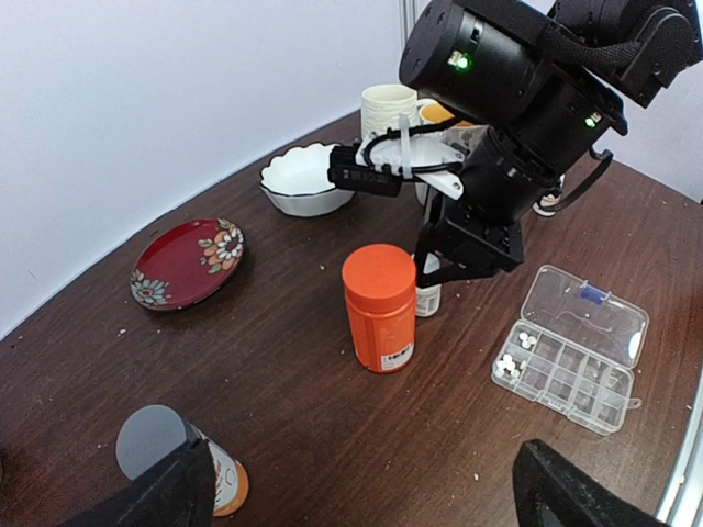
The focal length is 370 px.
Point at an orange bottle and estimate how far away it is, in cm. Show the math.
Location: (379, 271)
Edge pixels: (347, 309), (414, 309)
Span in pixels = 414 - 347 = 67 px
Actual span: about 4.8 cm
Depth = focal length * actual span / span in pixels = 370 * 4.8 / 67 = 26.5 cm
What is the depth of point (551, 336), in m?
0.31
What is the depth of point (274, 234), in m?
0.46
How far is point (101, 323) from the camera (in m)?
0.38
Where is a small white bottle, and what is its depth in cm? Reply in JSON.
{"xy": [428, 296], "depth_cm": 33.0}
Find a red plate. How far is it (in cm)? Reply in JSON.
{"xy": [193, 258], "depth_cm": 43.3}
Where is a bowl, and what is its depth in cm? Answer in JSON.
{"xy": [289, 178], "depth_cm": 51.5}
